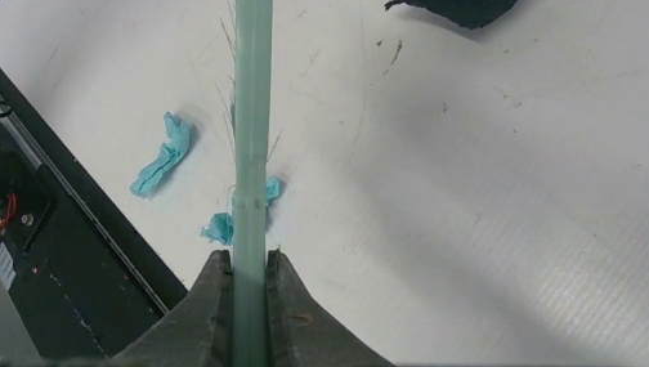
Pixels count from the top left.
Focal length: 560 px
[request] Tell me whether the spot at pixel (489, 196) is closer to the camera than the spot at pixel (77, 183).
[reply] Yes.
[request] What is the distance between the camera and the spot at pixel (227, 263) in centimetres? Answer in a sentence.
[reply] The distance between the lens and the spot at pixel (227, 263) is 12.7 centimeters.
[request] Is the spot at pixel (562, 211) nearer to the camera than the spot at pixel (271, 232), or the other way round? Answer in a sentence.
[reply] The nearer to the camera, of the spot at pixel (271, 232) and the spot at pixel (562, 211), is the spot at pixel (562, 211).
